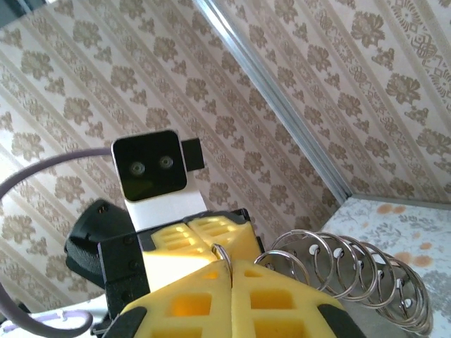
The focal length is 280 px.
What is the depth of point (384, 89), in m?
0.568
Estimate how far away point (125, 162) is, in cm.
17.1
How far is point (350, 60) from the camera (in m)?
0.583
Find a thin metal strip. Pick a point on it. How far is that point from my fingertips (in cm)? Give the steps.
Where the fingertips would meet: at (231, 273), depth ≈ 9.3 cm
Thin metal strip: at (249, 60), depth ≈ 81.1 cm
Forward = object depth − fingertip depth = 81.1 − 9.3 = 71.8 cm
Right of the fingertips ≈ 6.5 cm
Down from the fingertips ≈ -35.6 cm
Straight-line distance = √(forward² + right² + down²) = √(71.8² + 6.5² + (-35.6)²) = 80.4 cm
